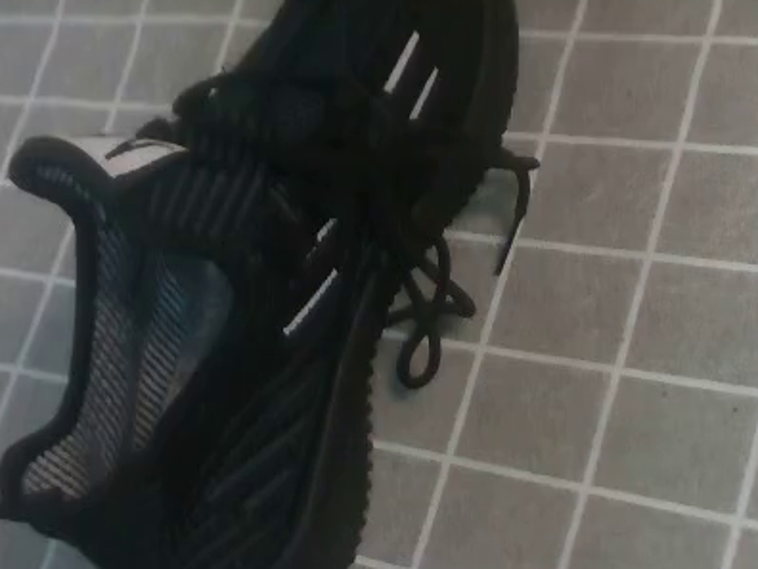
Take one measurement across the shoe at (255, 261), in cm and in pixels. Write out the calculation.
Physical size ≈ 14.1 cm
Edges: (23, 147), (439, 352)
Apparent size = √((439 − 23)² + (352 − 147)²) = 464 px
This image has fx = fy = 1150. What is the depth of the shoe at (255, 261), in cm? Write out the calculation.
Distance = focal length × physical size / apparent size = 1150 × 14.1 / 464 = 34.9 cm
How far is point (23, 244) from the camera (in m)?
0.475
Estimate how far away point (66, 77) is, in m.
0.494
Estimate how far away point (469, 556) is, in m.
0.365
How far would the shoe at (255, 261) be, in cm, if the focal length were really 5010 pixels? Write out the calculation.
Distance = focal length × physical size / apparent size = 5010 × 14.1 / 464 = 152.2 cm
